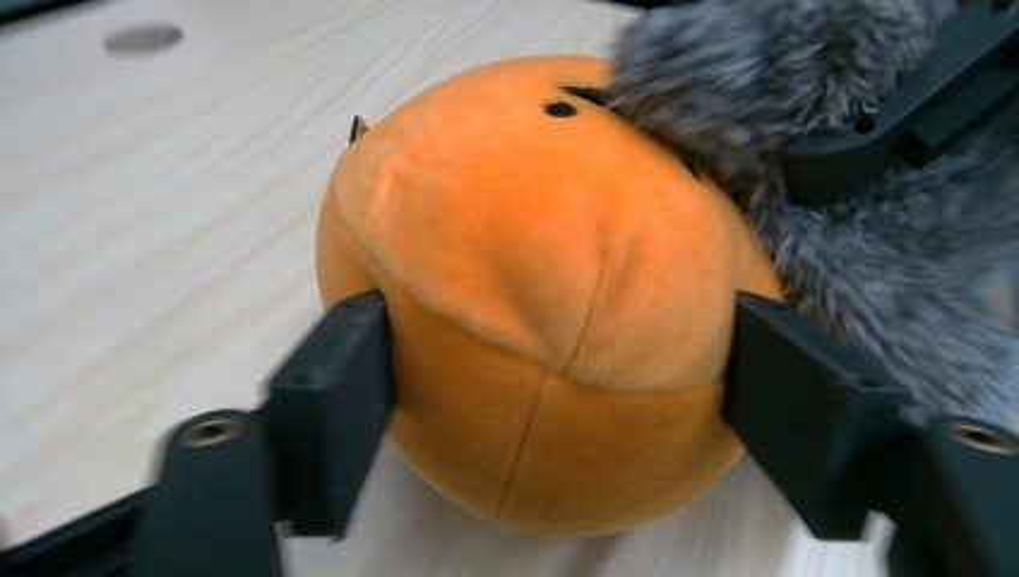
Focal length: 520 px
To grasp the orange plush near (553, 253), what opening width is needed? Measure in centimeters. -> 6.4 centimeters.
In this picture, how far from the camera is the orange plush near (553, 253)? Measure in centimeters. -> 7.7 centimeters.
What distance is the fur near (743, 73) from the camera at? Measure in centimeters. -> 9.0 centimeters.
